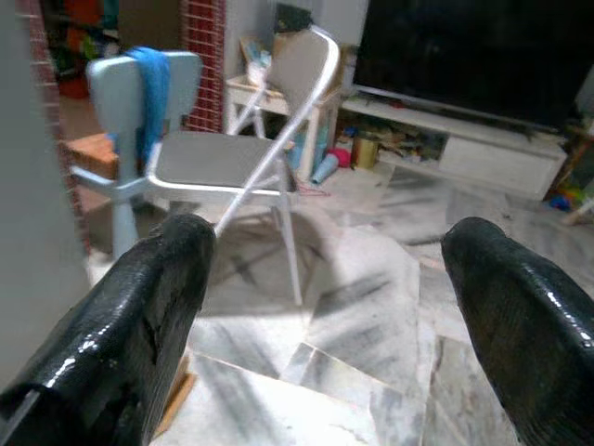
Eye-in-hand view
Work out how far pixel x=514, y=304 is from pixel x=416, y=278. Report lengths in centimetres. 132.6
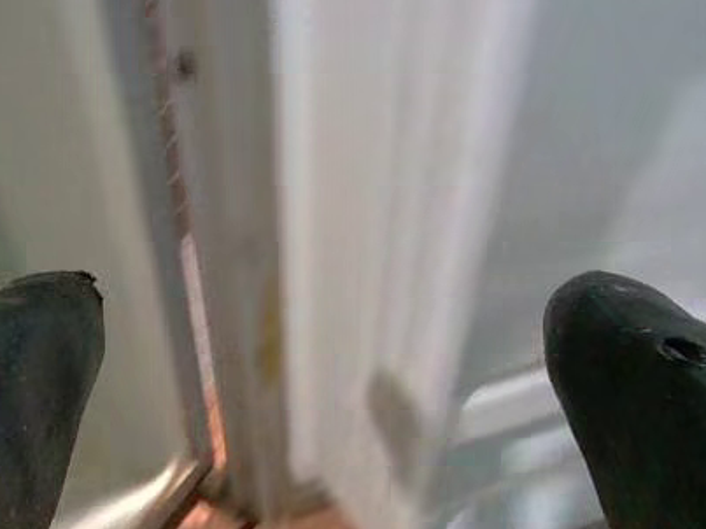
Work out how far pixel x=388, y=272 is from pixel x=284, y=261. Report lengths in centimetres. 5.8
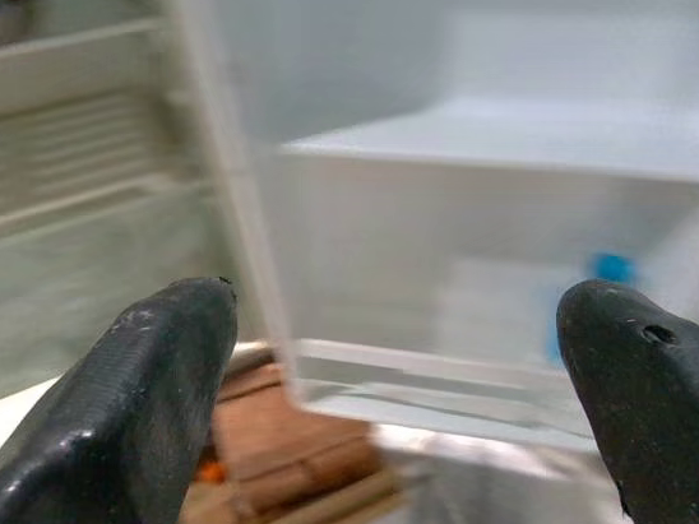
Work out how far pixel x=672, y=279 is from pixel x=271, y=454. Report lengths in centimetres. 52.1
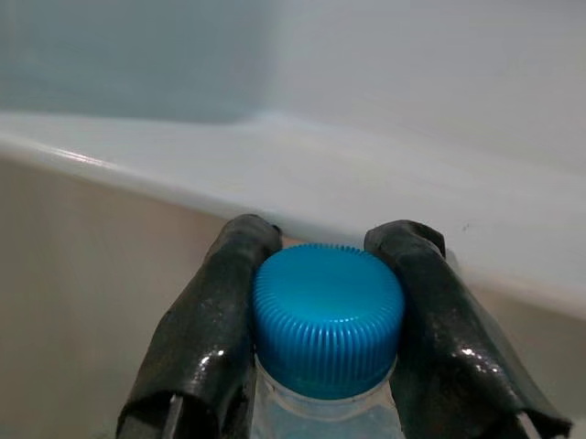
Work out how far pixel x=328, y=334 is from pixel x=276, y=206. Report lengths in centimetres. 5.0
